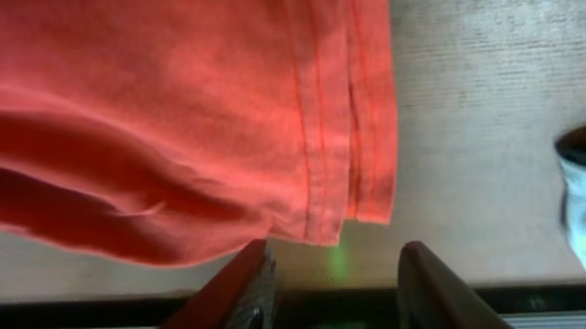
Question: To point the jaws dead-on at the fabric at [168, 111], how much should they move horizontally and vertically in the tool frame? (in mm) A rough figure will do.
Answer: left: 51mm, up: 20mm

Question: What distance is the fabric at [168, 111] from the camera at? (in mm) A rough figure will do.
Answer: 124mm

